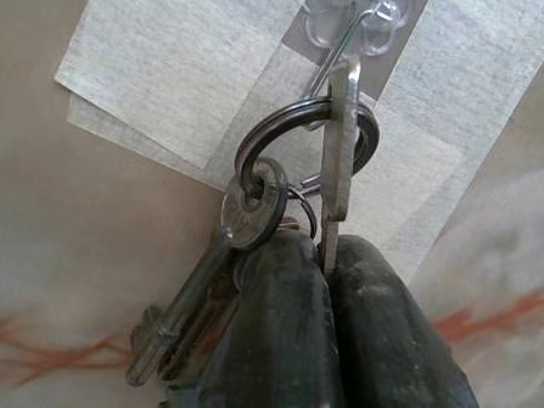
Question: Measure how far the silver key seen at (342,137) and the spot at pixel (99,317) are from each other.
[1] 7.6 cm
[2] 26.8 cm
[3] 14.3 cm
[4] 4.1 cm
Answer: 1

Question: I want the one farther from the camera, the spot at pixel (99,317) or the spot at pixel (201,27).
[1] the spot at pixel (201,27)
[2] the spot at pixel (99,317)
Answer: 2

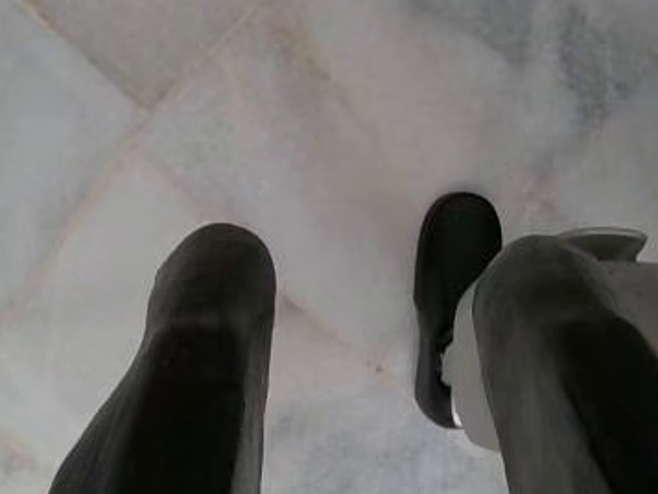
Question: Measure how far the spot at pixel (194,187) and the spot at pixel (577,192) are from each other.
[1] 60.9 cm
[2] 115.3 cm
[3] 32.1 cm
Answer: 3

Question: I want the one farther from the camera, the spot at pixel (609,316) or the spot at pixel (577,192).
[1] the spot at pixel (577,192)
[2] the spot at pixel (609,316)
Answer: 1

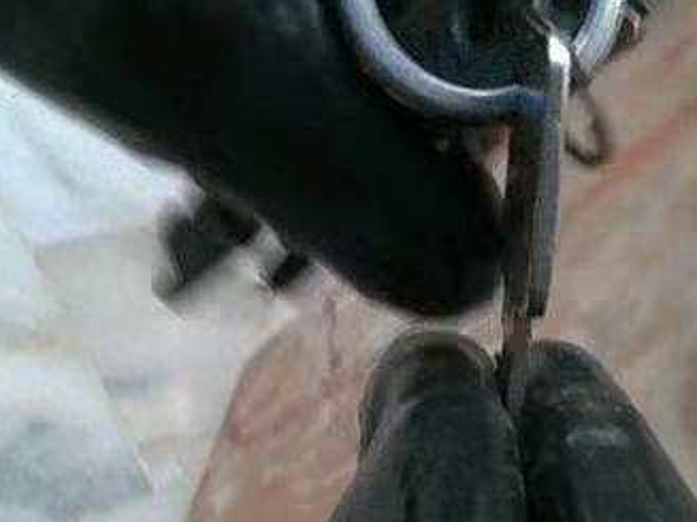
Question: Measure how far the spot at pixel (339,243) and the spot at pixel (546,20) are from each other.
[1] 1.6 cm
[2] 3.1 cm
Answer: 2

